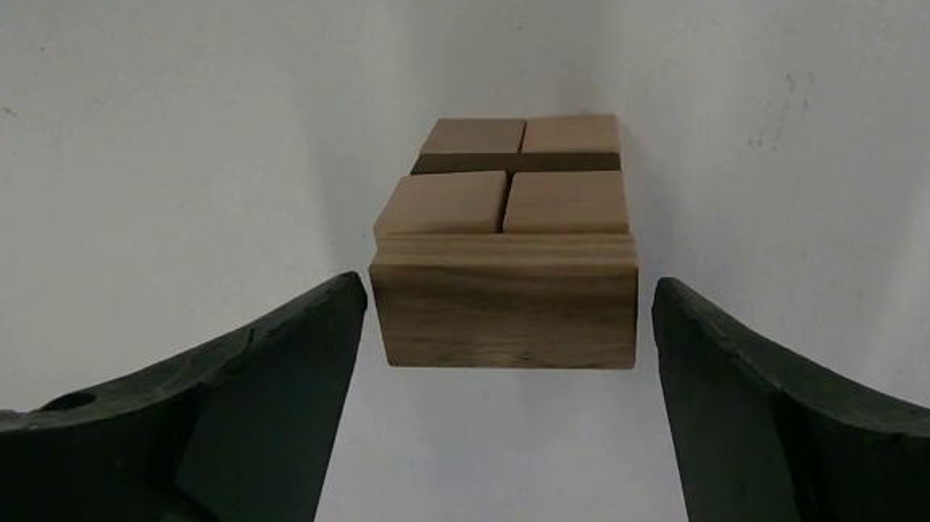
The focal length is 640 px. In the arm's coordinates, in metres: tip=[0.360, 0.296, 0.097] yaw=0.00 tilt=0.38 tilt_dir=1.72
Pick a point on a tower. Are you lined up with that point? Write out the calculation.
Tower: at (503, 207)
Spot straight below the gripper: (505, 288)
Offset right in the picture ≈ -0.002 m
Offset up in the picture ≈ 0.012 m
Picture right, in the arm's axes = (cos(yaw), sin(yaw)) = (cos(0.00), sin(0.00)) = (1.000, 0.000)
Picture up, in the arm's axes = (-sin(yaw), cos(yaw)) = (0.000, 1.000)
Move = offset right * picture right + offset up * picture up = -0.002 * (1.000, 0.000) + 0.012 * (0.000, 1.000) = (-0.002, 0.012) m
Goal = tip + move = (0.360, 0.296) + (-0.002, 0.012) = (0.358, 0.308) m
Distance to move = sqrt((-0.002)^2 + 0.012^2) = 0.012 m
Lined up (within 0.02 m)? 0.012 < 0.02, so yes
